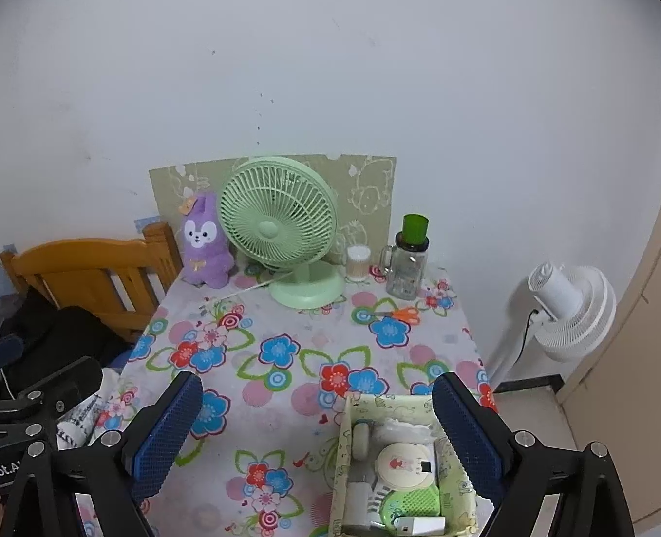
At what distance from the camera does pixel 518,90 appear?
20.1in
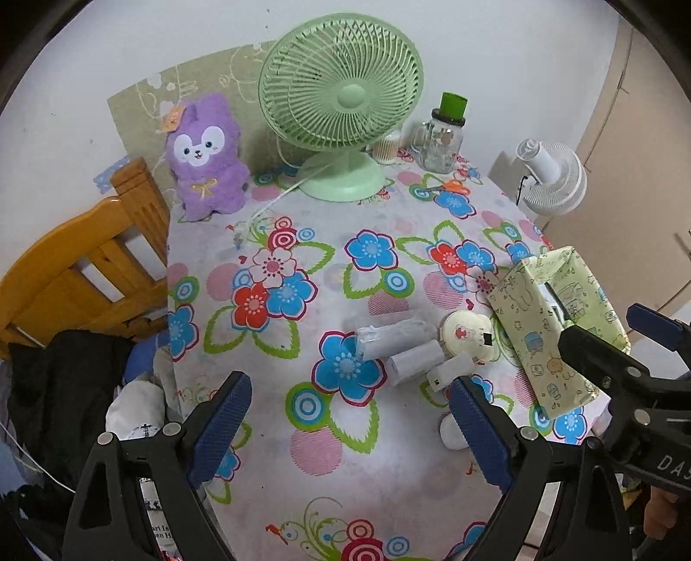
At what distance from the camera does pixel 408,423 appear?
10.8in
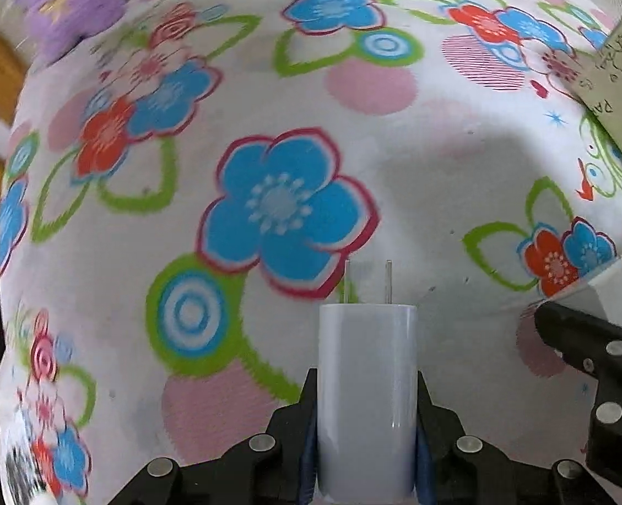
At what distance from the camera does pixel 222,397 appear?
5.3in
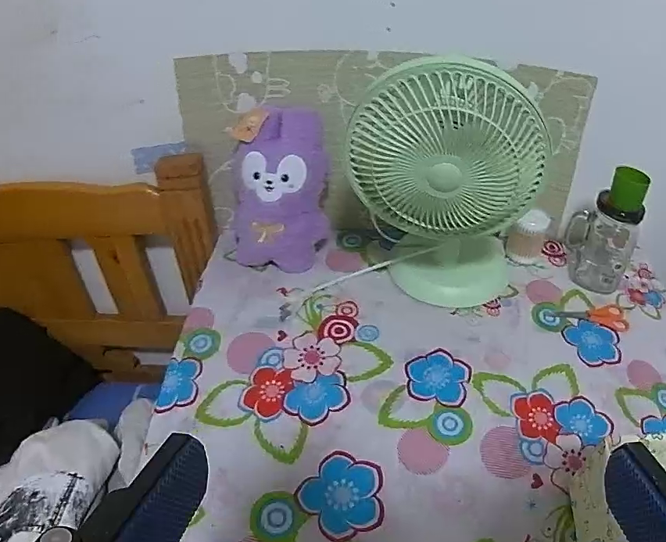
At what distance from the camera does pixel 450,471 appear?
17.2in
